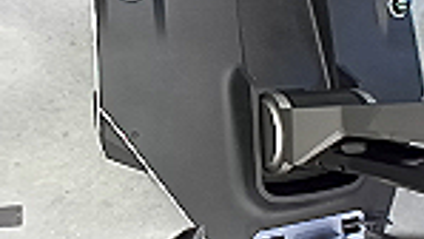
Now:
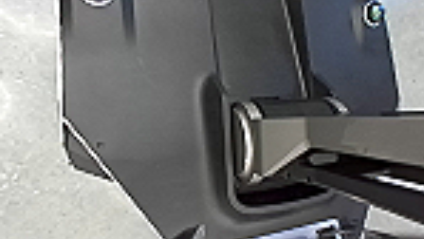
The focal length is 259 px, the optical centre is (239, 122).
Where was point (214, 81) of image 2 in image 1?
[242, 72]
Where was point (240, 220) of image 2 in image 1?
[268, 209]
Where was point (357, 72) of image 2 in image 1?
[382, 63]
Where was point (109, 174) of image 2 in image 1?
[144, 164]
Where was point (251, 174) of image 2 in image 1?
[281, 164]
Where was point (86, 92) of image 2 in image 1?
[121, 84]
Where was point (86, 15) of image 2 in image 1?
[120, 9]
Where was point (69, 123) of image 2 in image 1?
[106, 114]
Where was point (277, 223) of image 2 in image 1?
[304, 212]
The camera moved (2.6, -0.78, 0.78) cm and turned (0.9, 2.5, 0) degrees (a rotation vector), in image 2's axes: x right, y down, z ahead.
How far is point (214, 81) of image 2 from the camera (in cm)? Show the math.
Same point in image 1: (242, 72)
Lens distortion: small
Without the rotation = (242, 72) rotated by (-0.9, -2.5, 0) degrees = (231, 76)
Shift in x = 231 - 214 = 17 px
Pixels from centre = 231 - 239 = -8 px
Depth = (focal length × move right - pixels from centre × move ahead) / shift = (259 × 2.6 - (-8) × 0.78) / 17 = (673.4 - (-6.24)) / 17 = 679.64 / 17 = 40.0 cm
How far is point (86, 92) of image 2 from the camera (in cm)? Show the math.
Same point in image 1: (121, 84)
Lens distortion: small
Without the rotation = (121, 84) rotated by (-0.9, -2.5, 0) degrees = (107, 87)
Shift in x = 107 - 86 = 21 px
Pixels from centre = 107 - 239 = -132 px
Depth = (focal length × move right - pixels from centre × move ahead) / shift = (259 × 2.6 - (-132) × 0.78) / 21 = (673.4 - (-102.96)) / 21 = 776.36 / 21 = 37.0 cm
